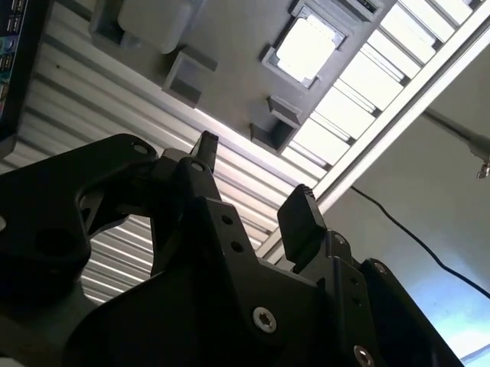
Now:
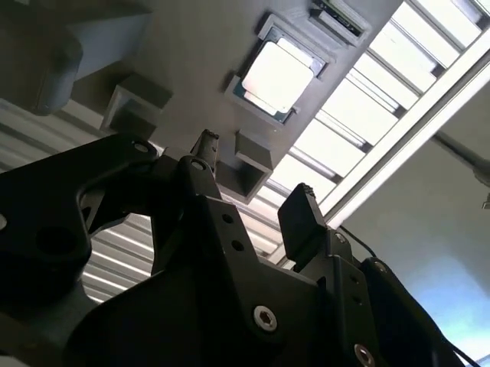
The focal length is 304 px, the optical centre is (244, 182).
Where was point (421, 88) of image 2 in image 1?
[423, 60]
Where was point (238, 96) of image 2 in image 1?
[272, 65]
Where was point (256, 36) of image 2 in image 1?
[289, 14]
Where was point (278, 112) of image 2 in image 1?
[305, 79]
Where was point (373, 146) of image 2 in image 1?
[382, 111]
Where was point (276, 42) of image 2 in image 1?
[305, 18]
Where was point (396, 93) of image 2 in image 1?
[402, 64]
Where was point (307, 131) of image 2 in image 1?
[326, 97]
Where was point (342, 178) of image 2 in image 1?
[355, 140]
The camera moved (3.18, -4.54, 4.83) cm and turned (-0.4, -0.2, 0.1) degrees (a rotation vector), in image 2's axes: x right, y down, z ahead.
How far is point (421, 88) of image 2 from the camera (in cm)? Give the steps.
Same point in image 1: (423, 60)
Lens distortion: small
With the camera's turn undone = (423, 60) rotated by (0.4, 0.2, -0.1) degrees = (425, 57)
Parallax in y = 57 - 88 = -31 px
Pixels from centre = 57 - 182 = -125 px
Depth = (focal length * move down - pixels from centre * move ahead) / parallax = (304 * (-4.54) - (-125) * 4.83) / (-31) = (-1380.16 - (-603.75)) / (-31) = -776.41 / (-31) = 25.0 cm
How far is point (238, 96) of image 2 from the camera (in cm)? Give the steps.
Same point in image 1: (272, 65)
Lens distortion: small
With the camera's turn undone = (272, 65) rotated by (0.4, 0.2, -0.1) degrees = (273, 62)
Parallax in x = 273 - 238 = 35 px
Pixels from centre = 273 - 244 = 29 px
Depth = (focal length * move right - pixels from centre * move ahead) / parallax = (304 * 3.18 - 29 * 4.83) / 35 = (966.72 - 140.07) / 35 = 826.65 / 35 = 23.6 cm
